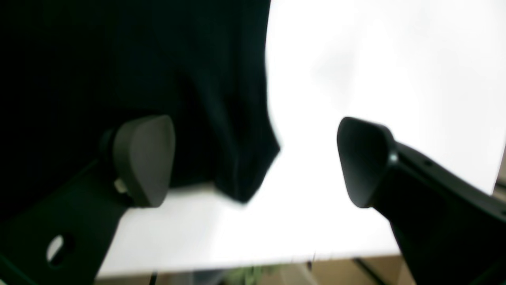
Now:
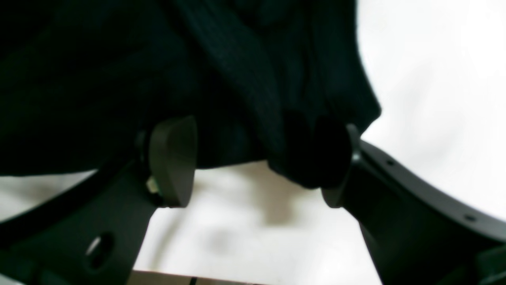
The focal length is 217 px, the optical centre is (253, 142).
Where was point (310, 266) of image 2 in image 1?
[260, 242]
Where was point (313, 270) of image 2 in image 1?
[262, 245]
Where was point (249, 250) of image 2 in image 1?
[216, 239]
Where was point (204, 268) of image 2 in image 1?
[182, 259]
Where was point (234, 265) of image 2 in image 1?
[205, 252]
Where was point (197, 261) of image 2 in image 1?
[177, 254]
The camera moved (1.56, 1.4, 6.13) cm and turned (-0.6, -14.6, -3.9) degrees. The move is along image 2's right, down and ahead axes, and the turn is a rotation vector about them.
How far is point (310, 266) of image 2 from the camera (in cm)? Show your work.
In image 1: (260, 242)
Lens distortion: small
Corrected for the turn = (260, 242) rotated by (0.6, 14.6, 3.9) degrees = (310, 245)
Parallax in y = 245 − 266 = -21 px
Pixels from centre = 245 − 142 = 103 px
Depth = (focal length × move down − pixels from centre × move ahead) / parallax = (217 × 1.4 − 103 × 6.13) / (-21) = (303.8 − 631.39) / (-21) = -327.59 / (-21) = 15.6 cm
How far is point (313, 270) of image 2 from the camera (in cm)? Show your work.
In image 1: (262, 245)
Lens distortion: small
Corrected for the turn = (262, 245) rotated by (0.6, 14.6, 3.9) degrees = (312, 249)
Parallax in y = 249 − 270 = -21 px
Pixels from centre = 249 − 142 = 107 px
Depth = (focal length × move down − pixels from centre × move ahead) / parallax = (217 × 1.4 − 107 × 6.13) / (-21) = (303.8 − 655.91) / (-21) = -352.11 / (-21) = 16.8 cm
